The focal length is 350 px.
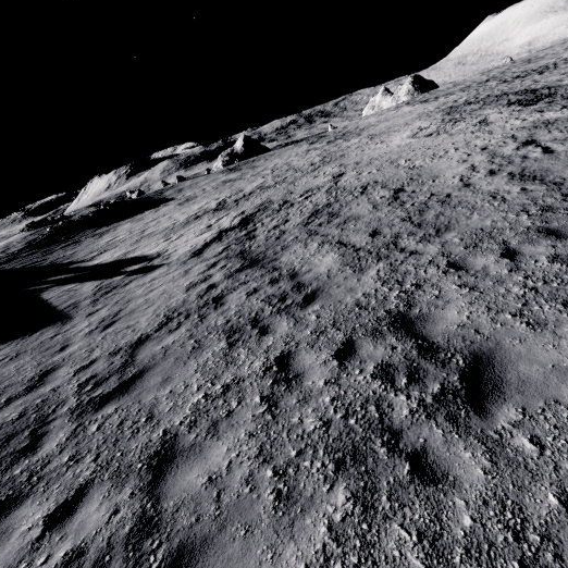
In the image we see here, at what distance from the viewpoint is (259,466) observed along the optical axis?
153 inches

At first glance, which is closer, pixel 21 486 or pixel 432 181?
pixel 21 486

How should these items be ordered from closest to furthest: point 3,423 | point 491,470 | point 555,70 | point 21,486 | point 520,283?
point 491,470 → point 21,486 → point 520,283 → point 3,423 → point 555,70

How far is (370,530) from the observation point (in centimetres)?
293

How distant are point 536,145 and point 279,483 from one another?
15.6 m

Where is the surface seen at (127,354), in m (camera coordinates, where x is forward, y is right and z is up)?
(7.71, -3.41, -1.55)

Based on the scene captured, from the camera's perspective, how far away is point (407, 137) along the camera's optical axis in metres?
26.8

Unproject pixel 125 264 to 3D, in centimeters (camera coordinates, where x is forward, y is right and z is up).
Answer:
(1747, -775, 90)

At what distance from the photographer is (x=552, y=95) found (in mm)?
22382

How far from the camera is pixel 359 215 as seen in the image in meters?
12.6

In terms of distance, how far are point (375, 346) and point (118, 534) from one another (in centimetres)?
400

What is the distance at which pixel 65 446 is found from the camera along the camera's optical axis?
17.3 ft

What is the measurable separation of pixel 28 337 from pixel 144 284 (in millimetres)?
3738

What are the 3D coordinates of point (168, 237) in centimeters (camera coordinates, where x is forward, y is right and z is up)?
(2139, -695, 275)

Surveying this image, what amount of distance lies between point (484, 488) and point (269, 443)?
7.54 ft

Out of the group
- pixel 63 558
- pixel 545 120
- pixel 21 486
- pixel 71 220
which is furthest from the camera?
pixel 71 220

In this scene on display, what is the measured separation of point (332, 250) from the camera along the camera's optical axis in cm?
1021

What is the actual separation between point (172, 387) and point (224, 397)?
1203 millimetres

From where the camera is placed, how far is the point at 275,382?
524 centimetres

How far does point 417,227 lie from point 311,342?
219 inches

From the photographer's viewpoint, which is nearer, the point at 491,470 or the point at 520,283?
the point at 491,470

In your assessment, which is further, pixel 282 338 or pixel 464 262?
pixel 464 262

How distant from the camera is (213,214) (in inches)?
946
